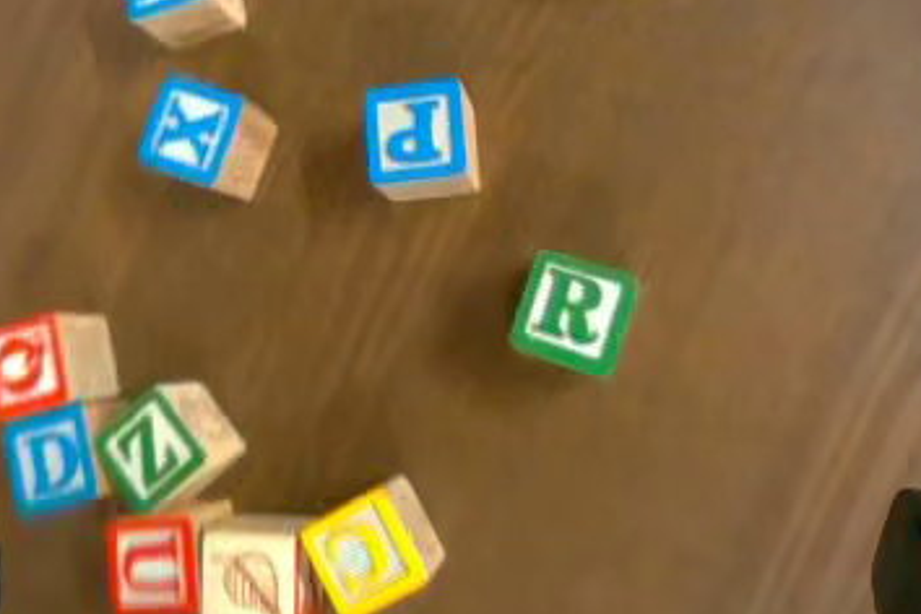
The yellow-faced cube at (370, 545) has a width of 3.8 centimetres.
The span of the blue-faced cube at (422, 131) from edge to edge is 3.3 centimetres.
